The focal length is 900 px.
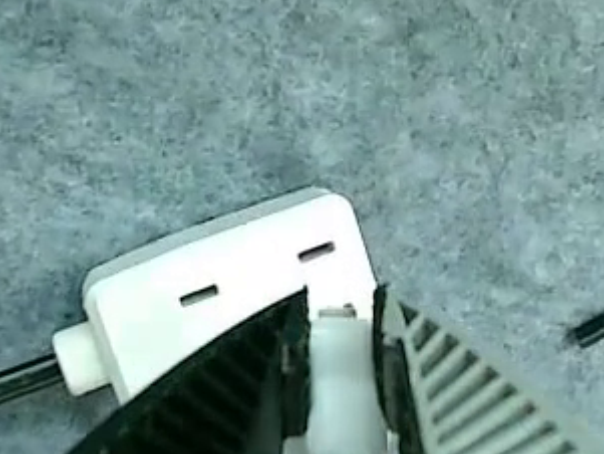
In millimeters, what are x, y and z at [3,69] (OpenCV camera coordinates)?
(-53, -28, 165)

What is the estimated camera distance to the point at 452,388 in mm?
109

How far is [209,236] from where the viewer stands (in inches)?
6.41

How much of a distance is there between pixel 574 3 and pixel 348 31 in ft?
0.175

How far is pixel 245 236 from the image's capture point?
0.536 feet

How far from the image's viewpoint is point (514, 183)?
200 mm

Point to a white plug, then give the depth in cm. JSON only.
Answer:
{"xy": [340, 414], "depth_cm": 12.1}

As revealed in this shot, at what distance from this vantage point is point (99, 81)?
0.170 meters

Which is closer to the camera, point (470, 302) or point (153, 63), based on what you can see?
point (153, 63)

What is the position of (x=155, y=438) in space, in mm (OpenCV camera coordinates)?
(-16, 23, 102)

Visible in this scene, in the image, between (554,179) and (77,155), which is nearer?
(77,155)

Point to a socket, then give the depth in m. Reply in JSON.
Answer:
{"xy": [215, 294], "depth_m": 0.163}

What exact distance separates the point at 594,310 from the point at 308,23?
0.098m

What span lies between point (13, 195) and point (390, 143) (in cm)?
7.5

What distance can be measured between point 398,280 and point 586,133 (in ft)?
0.181

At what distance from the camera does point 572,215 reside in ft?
0.675

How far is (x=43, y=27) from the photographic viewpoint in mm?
166

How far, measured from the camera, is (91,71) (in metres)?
0.170
